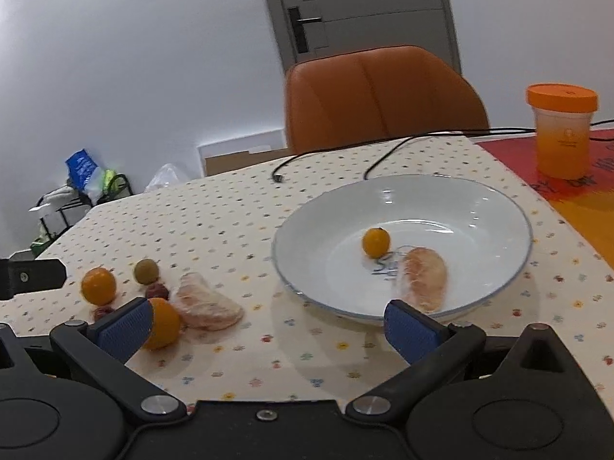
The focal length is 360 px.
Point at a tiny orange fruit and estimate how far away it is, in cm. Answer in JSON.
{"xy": [376, 243], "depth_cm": 29.0}
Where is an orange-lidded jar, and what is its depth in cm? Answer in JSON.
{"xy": [564, 108], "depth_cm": 29.1}
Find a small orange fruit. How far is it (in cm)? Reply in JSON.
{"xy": [99, 285], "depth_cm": 32.4}
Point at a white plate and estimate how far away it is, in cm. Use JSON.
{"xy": [480, 232], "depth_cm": 26.8}
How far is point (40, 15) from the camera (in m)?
1.575
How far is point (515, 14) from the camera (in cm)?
87.2
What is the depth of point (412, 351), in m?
0.102
